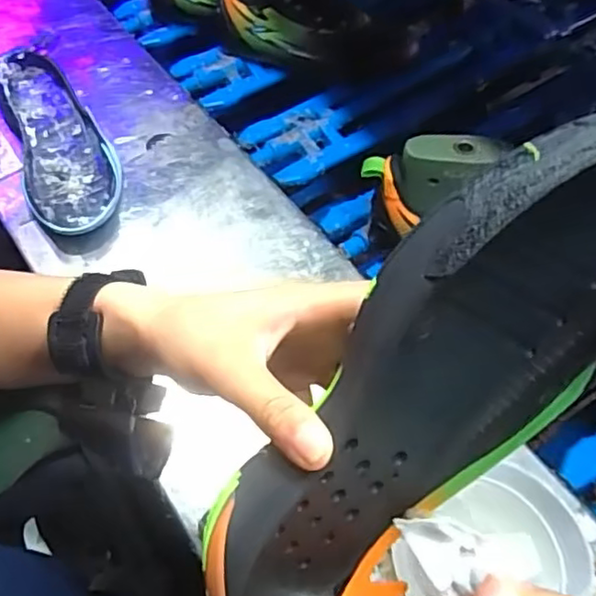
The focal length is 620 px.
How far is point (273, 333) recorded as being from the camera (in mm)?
263

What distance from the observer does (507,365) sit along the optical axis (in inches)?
10.23

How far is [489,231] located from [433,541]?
12.1cm

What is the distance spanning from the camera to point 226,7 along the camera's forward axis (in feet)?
2.30

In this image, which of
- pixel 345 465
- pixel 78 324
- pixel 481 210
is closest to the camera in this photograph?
pixel 481 210

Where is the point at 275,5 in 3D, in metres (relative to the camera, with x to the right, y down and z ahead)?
(-0.028, -0.327, 0.692)

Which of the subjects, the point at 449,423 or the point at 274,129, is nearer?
the point at 449,423

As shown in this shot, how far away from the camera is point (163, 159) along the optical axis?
612 millimetres

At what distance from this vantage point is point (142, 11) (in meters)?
0.78

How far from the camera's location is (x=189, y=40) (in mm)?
790

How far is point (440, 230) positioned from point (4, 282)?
9.45 inches

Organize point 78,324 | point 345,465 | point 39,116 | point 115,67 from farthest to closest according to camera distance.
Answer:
point 115,67, point 39,116, point 78,324, point 345,465

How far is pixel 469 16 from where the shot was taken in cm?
81.7

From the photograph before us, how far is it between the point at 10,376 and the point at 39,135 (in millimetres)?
350

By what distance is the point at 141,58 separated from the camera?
27.13 inches

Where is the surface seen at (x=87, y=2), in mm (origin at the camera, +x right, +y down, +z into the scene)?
(-264, -375, 736)

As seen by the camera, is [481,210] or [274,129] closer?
[481,210]

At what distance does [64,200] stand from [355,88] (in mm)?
366

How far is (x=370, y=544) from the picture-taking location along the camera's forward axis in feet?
0.93

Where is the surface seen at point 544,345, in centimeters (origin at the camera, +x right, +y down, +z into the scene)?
(8.9, 1.7, 26.1)

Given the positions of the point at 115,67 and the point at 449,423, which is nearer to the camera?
the point at 449,423

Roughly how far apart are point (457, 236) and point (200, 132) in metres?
0.49

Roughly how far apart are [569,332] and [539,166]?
3.59 inches
